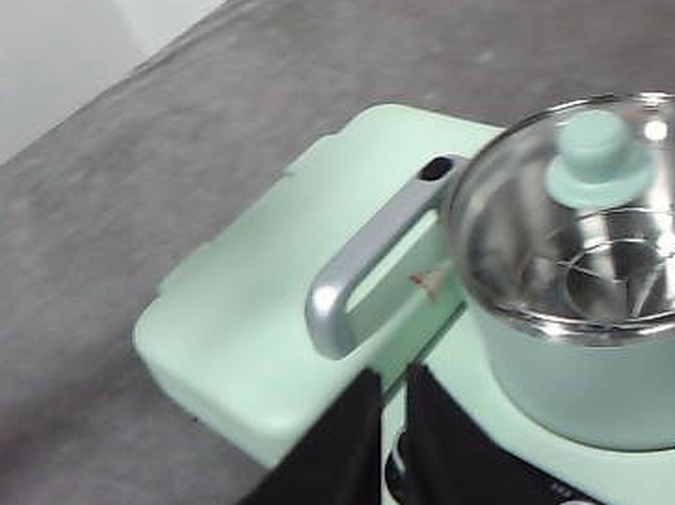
Work out how far the steel pot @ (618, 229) is from the camera's viewpoint. [inches]
15.8
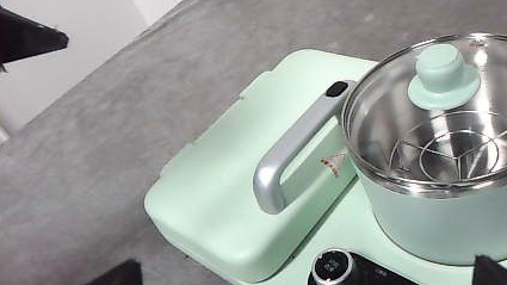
Work out how far the steel pot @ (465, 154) is from the camera's viewpoint. [inches]
14.9
